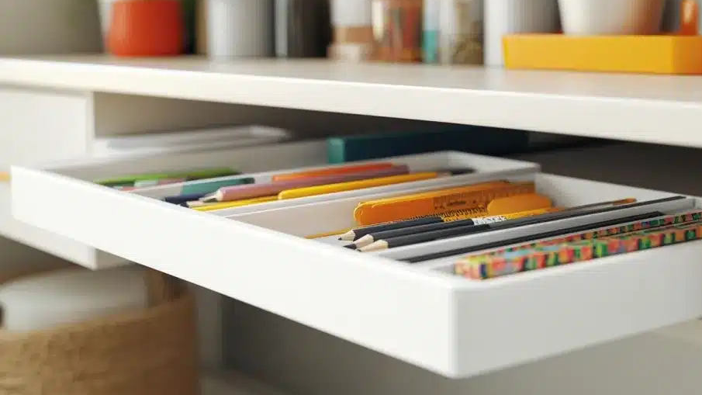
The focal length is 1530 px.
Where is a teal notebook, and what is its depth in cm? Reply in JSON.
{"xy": [428, 143], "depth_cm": 105.5}
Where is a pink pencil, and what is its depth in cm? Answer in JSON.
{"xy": [299, 183], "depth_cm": 88.7}
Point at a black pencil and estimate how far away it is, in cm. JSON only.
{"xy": [495, 226], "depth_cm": 73.6}
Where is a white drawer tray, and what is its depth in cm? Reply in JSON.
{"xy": [417, 291], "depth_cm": 62.0}
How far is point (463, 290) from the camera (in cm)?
60.6
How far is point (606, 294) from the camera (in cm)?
64.0
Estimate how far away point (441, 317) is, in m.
0.61
